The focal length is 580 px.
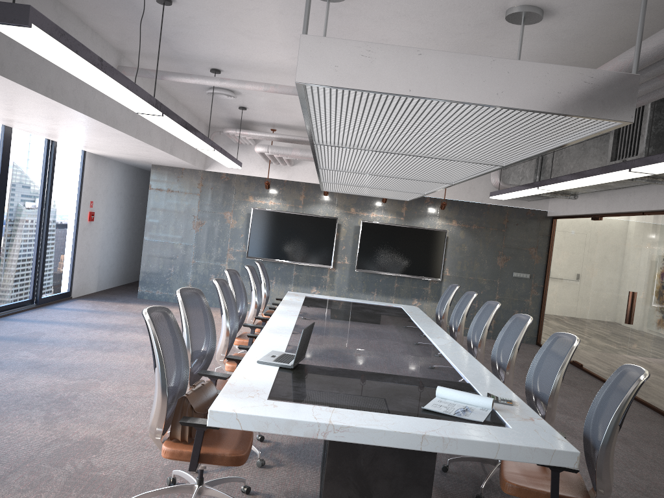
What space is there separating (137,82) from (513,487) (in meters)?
5.91

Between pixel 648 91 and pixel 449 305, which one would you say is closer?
pixel 648 91

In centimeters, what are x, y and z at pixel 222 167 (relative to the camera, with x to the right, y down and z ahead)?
(-205, -153, 1079)

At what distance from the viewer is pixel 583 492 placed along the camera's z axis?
124 inches

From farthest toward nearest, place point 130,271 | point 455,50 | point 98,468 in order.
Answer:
point 130,271 > point 455,50 > point 98,468

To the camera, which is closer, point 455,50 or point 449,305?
point 455,50

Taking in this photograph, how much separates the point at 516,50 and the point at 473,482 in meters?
3.40

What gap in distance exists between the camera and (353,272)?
35.6 ft

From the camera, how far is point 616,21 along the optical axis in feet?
12.8

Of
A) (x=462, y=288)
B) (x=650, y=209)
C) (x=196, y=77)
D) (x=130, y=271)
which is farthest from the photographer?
(x=130, y=271)

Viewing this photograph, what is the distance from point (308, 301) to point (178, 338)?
4211 mm

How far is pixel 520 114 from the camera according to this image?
2482mm

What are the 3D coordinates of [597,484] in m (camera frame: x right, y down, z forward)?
(1.42, 1.26, 3.07)

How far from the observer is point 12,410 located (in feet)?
15.0

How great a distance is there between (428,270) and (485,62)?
8599mm

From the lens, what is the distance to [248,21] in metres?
4.76

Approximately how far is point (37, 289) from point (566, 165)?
7.99 m

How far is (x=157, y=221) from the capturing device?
10.8 metres

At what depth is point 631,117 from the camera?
7.58ft

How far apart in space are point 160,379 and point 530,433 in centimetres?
201

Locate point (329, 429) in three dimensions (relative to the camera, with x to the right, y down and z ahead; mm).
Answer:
(-11, 914, 2909)

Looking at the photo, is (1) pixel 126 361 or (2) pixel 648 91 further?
(1) pixel 126 361

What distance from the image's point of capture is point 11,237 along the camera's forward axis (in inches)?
317
